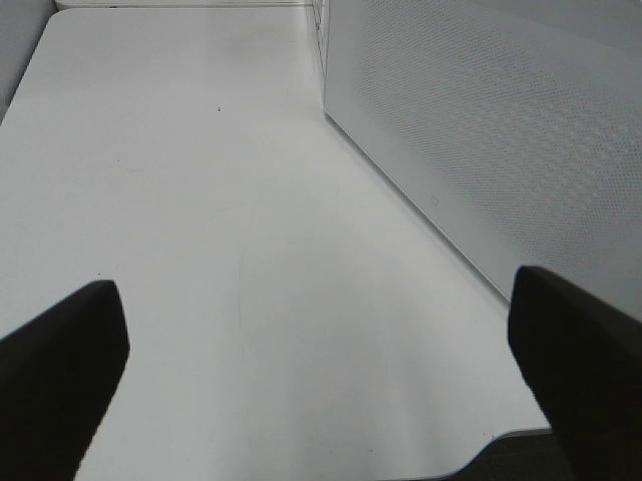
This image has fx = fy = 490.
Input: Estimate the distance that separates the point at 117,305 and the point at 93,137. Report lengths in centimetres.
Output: Around 46.6 cm
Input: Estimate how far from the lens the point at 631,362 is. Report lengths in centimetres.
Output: Around 8.1 cm
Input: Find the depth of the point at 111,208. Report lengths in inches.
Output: Around 18.5 in
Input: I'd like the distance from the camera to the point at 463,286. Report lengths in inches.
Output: Around 16.8 in
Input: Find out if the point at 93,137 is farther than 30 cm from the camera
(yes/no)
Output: Yes
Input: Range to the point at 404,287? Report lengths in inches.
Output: Around 16.7 in
